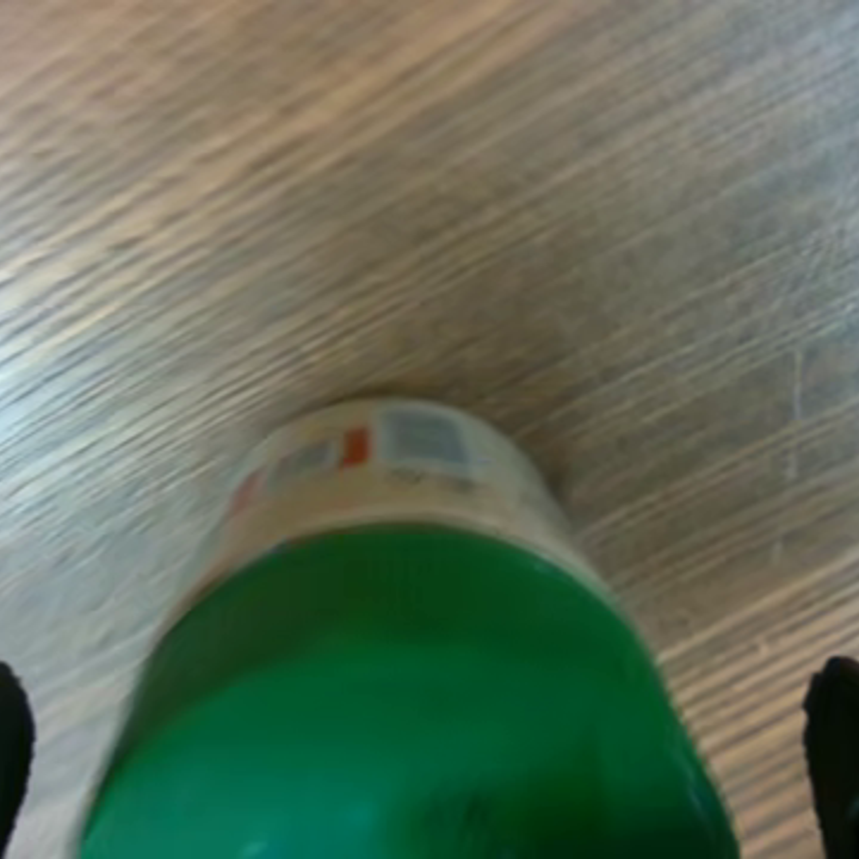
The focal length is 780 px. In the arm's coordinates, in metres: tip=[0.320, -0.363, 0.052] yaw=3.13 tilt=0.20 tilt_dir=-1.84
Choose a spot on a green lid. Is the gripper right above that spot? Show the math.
Green lid: pixel (402, 705)
Where the gripper would land: (402, 521)
Gap right in the picture: about -0.002 m
Gap up in the picture: about 0.018 m, after correcting for the viewing angle (in raw pixels, the point is below the landing spot)
Picture right, in the arm's axes = (cos(yaw), sin(yaw)) = (cos(3.13), sin(3.13)) = (-1.000, 0.012)
Picture up, in the arm's axes = (-sin(yaw), cos(yaw)) = (-0.012, -1.000)
Move = gap right * picture right + gap up * picture up = -0.002 * (-1.000, 0.012) + 0.018 * (-0.012, -1.000) = (0.002, -0.018) m
Target = tip + move = (0.320, -0.363) + (0.002, -0.018) = (0.322, -0.381) m
Length of the move = sqrt(0.002^2 + (-0.018)^2) = 0.018 m
Lined up (within 0.02 m)? 0.018 < 0.02, so yes
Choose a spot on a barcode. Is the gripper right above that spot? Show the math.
Barcode: pixel (423, 442)
Where the gripper would land: (402, 521)
Gap right in the picture: about 0.003 m
Gap up in the picture: about 0.024 m
Picture right, in the arm's axes = (cos(yaw), sin(yaw)) = (cos(3.13), sin(3.13)) = (-1.000, 0.012)
Picture up, in the arm's axes = (-sin(yaw), cos(yaw)) = (-0.012, -1.000)
Move = gap right * picture right + gap up * picture up = 0.003 * (-1.000, 0.012) + 0.024 * (-0.012, -1.000) = (-0.003, -0.024) m
Target = tip + move = (0.320, -0.363) + (-0.003, -0.024) = (0.317, -0.387) m
Length of the move = sqrt((-0.003)^2 + (-0.024)^2) = 0.024 m
Lined up (within 0.02 m)? 0.024 >= 0.02, so no
